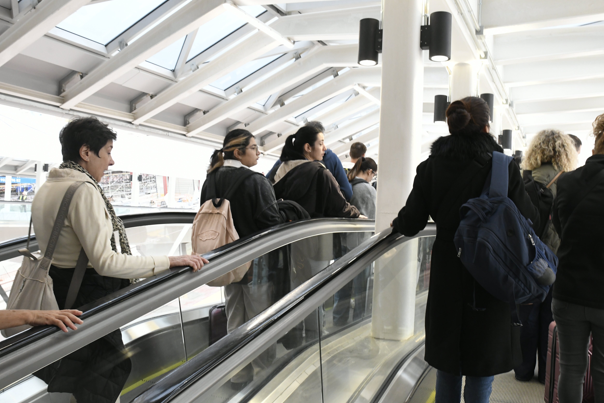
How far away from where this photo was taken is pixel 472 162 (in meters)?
2.24

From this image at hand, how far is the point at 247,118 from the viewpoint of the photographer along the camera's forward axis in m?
15.8

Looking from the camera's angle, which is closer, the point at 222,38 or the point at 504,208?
the point at 504,208

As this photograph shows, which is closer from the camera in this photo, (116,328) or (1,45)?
(116,328)

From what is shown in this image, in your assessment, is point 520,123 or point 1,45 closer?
point 1,45

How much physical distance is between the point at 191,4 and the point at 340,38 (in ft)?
8.93

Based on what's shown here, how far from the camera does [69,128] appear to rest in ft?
7.76

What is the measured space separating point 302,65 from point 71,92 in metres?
5.22

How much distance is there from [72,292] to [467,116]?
71.7 inches

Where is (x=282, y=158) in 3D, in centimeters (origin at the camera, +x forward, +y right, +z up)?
(427, -15, 35)

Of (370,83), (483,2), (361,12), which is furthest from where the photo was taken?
(370,83)

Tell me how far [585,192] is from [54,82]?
10690 millimetres

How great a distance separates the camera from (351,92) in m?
17.2

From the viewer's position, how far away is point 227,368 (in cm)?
128

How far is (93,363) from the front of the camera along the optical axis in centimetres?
205

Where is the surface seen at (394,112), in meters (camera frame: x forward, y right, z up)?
(4.39, 0.79, 0.76)

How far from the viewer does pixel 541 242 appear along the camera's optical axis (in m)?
2.15

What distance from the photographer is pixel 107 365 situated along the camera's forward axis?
213cm

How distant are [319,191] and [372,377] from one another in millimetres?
1815

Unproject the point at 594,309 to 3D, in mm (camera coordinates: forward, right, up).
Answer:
(2142, 1233, -456)

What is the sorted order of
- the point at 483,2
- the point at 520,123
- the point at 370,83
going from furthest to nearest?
1. the point at 520,123
2. the point at 370,83
3. the point at 483,2

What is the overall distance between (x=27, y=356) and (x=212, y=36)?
10.3 meters

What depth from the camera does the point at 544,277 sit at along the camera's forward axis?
6.75ft
